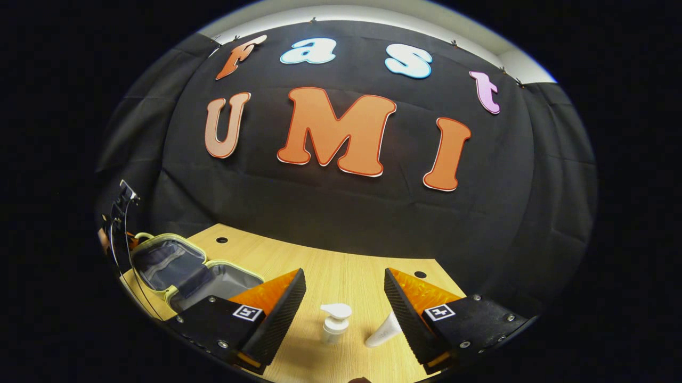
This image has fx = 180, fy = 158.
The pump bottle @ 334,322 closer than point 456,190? Yes.
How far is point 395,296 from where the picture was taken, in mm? 105 mm.
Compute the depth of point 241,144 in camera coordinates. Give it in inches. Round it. It's about 21 in away.
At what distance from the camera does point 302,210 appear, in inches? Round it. I'd estimate 24 in.
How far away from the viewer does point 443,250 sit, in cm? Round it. Estimated at 65 cm.
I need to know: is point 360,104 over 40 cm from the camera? Yes.
